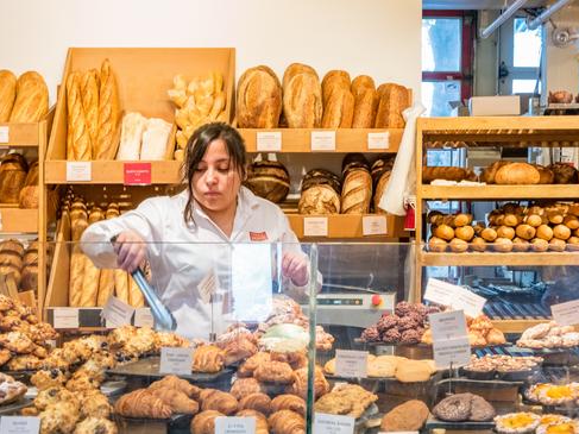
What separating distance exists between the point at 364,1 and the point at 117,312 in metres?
2.46

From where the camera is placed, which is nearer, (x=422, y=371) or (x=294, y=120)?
(x=422, y=371)

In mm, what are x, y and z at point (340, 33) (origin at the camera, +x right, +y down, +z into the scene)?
(256, -919, 4023)

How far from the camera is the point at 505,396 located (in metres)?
2.00

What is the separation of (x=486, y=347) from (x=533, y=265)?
2.84ft

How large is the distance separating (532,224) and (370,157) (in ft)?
2.83

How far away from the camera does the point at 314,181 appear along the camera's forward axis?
12.3 feet

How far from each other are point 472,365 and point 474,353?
0.07m

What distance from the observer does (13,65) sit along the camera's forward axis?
12.9ft

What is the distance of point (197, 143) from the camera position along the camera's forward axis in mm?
2734

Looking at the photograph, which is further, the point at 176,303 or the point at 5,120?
the point at 5,120

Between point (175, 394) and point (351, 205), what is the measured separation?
1986 mm

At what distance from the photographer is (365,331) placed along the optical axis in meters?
2.16

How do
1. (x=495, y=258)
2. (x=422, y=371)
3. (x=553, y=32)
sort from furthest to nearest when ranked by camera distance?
(x=553, y=32) → (x=495, y=258) → (x=422, y=371)

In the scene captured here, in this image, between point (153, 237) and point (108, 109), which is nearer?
point (153, 237)

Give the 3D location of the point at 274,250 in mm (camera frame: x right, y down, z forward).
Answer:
(-40, 87, 2088)

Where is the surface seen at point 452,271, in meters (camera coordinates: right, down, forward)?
(0.46, 0.15, 2.26)

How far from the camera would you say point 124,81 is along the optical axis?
155 inches

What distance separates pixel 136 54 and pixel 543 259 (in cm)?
227

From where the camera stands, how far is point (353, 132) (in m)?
3.56

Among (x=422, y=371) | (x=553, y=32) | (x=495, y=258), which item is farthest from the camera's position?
(x=553, y=32)

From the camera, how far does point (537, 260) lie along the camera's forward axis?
2.83m

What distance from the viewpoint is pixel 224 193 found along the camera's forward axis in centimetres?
278
